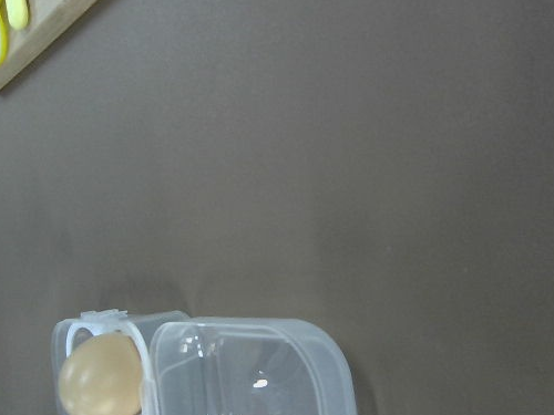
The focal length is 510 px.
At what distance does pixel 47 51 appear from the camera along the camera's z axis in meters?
0.37

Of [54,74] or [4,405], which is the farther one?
[4,405]

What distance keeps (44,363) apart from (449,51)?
38.5 centimetres

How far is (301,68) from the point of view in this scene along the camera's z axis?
0.20 m

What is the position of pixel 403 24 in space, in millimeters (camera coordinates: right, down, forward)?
(42, -61, 173)

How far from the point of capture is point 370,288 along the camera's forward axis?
0.19m

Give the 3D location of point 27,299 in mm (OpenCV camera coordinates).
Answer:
(-210, 77, 427)

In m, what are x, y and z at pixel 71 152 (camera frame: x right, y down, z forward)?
(-0.142, -0.038, 0.354)

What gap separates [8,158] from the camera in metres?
0.44

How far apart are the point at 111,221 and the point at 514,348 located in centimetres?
24.4

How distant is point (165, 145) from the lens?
0.899ft

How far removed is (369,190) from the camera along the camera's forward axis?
7.31 inches

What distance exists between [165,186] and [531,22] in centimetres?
18.9

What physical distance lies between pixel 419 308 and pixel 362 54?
91 mm

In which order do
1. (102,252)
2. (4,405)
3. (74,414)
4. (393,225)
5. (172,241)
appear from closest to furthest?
(393,225) → (74,414) → (172,241) → (102,252) → (4,405)

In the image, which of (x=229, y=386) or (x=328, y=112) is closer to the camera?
(x=328, y=112)

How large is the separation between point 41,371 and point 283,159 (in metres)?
0.32

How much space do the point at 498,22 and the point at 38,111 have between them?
34.4cm

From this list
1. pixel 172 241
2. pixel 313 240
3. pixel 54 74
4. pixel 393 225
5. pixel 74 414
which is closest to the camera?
pixel 393 225

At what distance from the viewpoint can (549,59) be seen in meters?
0.14

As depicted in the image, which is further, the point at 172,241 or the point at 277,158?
the point at 172,241

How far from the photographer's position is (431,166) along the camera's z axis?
6.63 inches

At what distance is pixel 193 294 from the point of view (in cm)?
26.2
